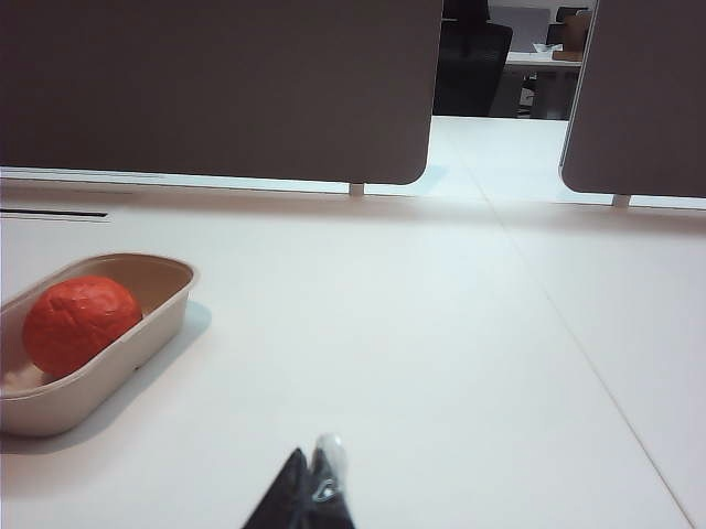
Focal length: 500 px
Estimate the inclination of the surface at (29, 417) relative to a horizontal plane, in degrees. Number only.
70
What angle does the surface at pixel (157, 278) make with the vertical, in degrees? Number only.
24
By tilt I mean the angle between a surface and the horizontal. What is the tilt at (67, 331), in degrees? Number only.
70
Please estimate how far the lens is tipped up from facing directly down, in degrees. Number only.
64
